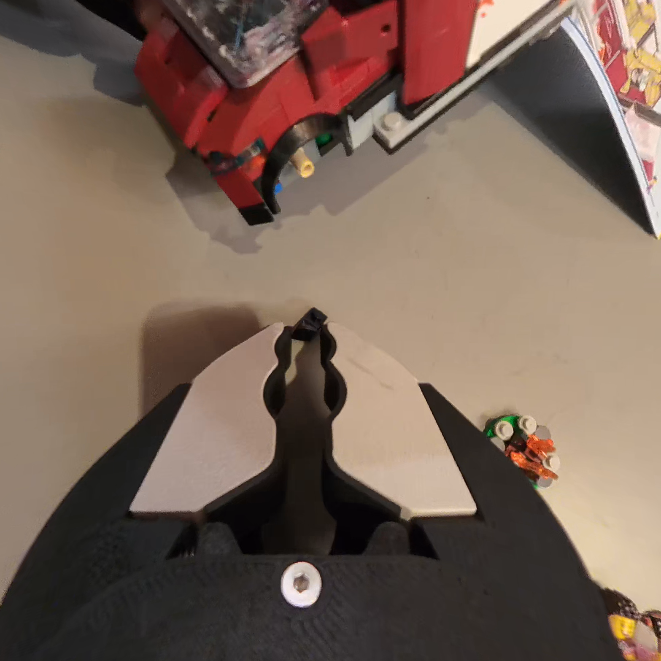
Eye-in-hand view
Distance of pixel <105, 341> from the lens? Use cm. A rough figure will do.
About 13 centimetres
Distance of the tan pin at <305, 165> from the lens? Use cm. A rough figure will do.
About 11 centimetres
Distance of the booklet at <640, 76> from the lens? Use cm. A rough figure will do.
About 17 centimetres
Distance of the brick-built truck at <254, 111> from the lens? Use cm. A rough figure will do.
About 8 centimetres
